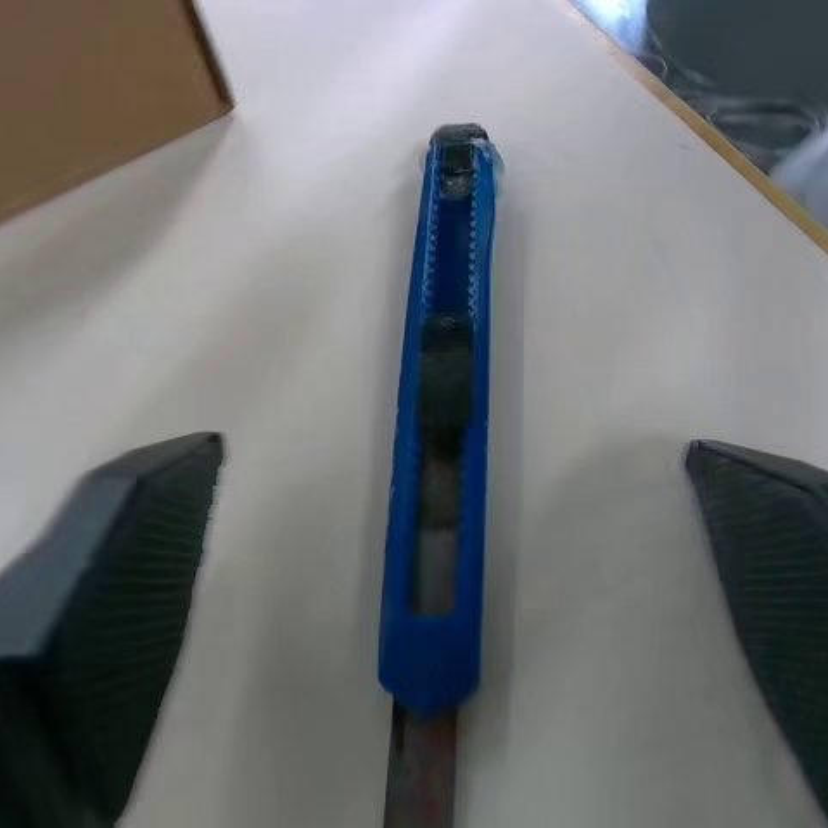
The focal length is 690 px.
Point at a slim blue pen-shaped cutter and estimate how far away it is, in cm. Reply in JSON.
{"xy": [431, 635], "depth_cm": 8.7}
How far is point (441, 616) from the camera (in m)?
0.089
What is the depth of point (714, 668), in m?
0.090
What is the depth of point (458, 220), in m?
0.129
